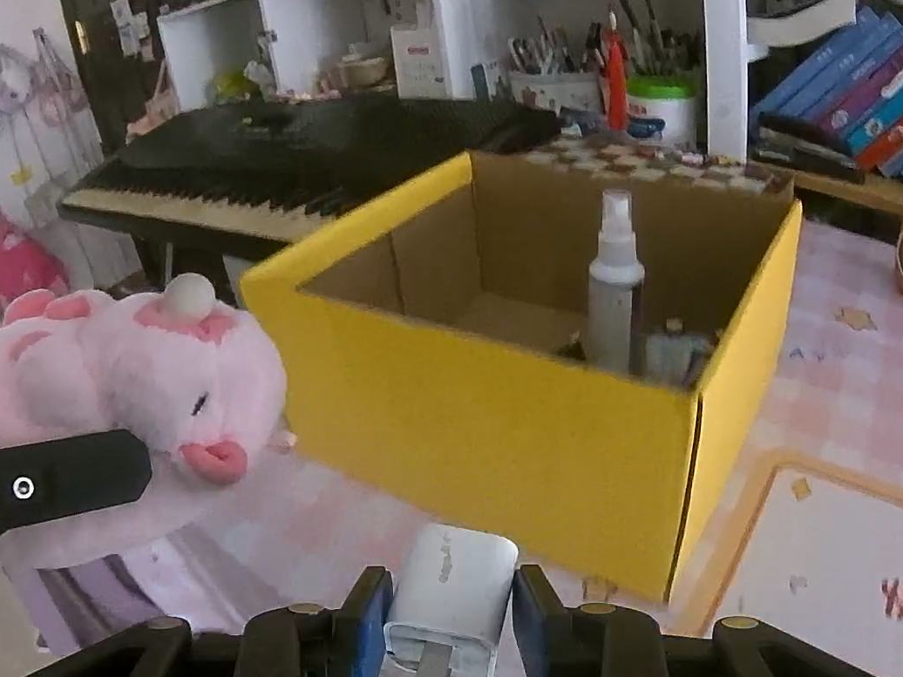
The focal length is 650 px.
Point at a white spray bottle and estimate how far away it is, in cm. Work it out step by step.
Pixel: (614, 277)
Edges: (590, 279), (642, 283)
Size in the image = sqrt((642 - 590)**2 + (283 - 279)**2) = 52 px
True size ~ 3.0 cm
Distance = focal length * true size / size in the image = 650 * 3.0 / 52 = 37.5 cm
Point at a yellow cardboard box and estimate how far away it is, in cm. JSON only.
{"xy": [483, 257], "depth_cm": 48.7}
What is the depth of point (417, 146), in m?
0.720
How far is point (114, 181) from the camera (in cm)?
101.4
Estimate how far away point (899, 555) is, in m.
0.267
